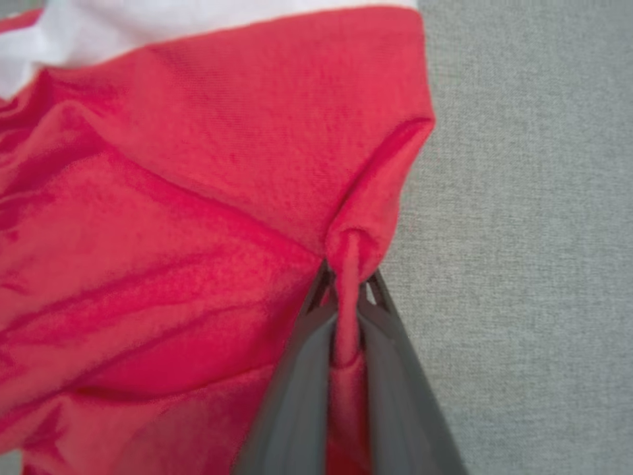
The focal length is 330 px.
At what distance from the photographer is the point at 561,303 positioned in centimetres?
13.8

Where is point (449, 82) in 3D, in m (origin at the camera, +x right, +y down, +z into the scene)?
(0.063, -0.073, 0.150)

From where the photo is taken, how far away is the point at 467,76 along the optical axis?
0.151 meters

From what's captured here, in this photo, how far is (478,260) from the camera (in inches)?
5.40

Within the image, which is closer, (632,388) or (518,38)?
(632,388)

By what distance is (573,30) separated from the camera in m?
0.164

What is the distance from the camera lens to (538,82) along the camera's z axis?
155 millimetres

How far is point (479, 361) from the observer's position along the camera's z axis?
13.2cm

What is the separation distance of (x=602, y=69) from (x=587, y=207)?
0.266 ft

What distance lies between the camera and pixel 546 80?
15.5 cm

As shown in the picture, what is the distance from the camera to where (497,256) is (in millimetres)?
138

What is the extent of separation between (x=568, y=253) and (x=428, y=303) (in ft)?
0.238

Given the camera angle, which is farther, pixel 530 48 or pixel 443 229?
pixel 530 48

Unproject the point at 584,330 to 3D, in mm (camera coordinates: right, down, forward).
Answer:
(121, 42, 138)

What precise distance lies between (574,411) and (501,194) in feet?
0.332

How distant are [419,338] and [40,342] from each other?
134mm

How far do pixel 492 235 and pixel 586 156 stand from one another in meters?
0.068

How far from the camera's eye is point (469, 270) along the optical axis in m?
0.136

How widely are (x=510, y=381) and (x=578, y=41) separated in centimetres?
18.1

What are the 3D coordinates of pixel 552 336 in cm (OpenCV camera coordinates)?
(10.4, 4.4, 13.6)

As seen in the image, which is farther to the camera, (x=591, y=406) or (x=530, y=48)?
(x=530, y=48)
